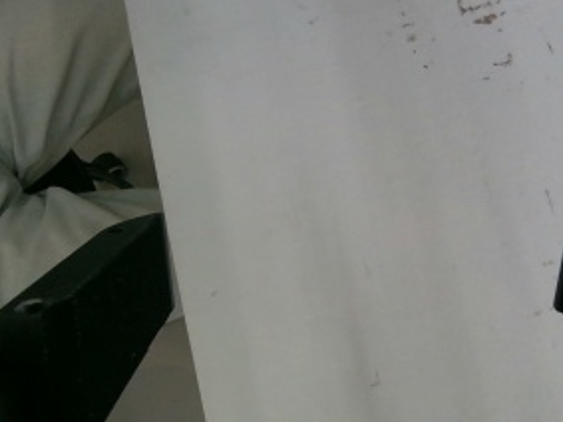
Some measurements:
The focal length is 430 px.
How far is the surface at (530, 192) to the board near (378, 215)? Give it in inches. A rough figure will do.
4 inches
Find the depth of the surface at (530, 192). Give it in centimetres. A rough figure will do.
26 centimetres
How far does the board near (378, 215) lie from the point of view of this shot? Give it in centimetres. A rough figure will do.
27 centimetres
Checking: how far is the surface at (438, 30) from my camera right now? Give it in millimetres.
284 millimetres
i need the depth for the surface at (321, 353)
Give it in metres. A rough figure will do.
0.26 metres
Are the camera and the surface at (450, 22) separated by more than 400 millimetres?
no
